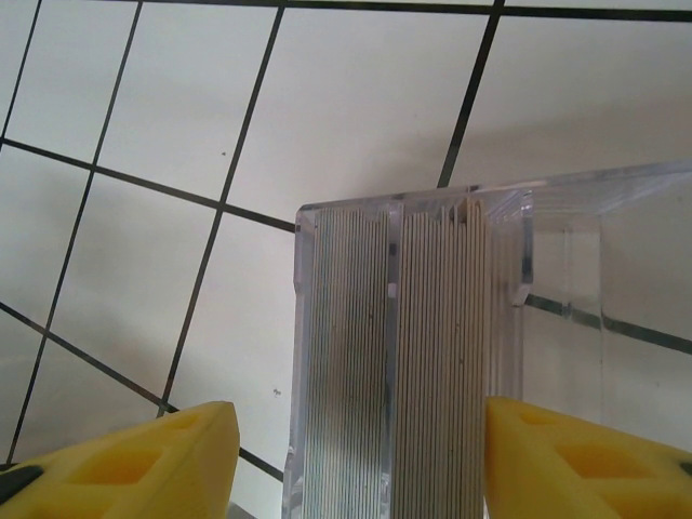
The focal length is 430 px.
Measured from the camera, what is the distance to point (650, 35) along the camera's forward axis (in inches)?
5.41

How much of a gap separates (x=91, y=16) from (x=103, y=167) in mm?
99

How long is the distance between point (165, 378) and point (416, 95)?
0.173 m

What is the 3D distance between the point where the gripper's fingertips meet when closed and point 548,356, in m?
0.081

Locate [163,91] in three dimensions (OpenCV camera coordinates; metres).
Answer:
(-0.097, -0.092, 0.226)

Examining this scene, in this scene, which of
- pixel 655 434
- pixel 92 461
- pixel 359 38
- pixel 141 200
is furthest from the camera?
pixel 141 200

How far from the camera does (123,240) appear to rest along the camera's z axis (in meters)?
0.228

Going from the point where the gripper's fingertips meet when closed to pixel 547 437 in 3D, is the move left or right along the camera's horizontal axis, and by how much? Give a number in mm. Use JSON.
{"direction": "right", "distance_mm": 32}

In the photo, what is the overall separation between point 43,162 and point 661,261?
0.322 meters

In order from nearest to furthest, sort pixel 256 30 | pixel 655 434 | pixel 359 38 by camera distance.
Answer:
1. pixel 655 434
2. pixel 359 38
3. pixel 256 30

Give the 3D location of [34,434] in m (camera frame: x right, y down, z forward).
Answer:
(-0.179, 0.098, 0.243)

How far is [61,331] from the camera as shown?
242mm

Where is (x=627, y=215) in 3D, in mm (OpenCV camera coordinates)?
(90, -15, 135)

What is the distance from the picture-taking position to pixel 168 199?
0.714 ft

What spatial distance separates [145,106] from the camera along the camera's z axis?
0.231 meters

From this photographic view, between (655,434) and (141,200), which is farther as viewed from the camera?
(141,200)

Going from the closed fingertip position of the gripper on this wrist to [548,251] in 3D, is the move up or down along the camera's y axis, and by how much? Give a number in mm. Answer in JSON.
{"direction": "up", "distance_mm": 39}

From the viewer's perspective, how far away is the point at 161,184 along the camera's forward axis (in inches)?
8.69

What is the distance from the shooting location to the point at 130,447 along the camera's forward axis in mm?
71

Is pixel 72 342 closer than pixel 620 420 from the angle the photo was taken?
No

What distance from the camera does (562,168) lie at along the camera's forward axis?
0.145 m

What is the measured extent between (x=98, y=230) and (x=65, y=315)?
5.3 centimetres

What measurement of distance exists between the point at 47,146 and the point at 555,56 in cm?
28.5

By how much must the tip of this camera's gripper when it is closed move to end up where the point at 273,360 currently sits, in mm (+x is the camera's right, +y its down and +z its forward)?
(-33, 7, 91)

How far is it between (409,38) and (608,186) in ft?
0.313

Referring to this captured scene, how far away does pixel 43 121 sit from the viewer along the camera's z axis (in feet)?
0.881

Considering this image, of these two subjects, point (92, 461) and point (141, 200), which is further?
point (141, 200)
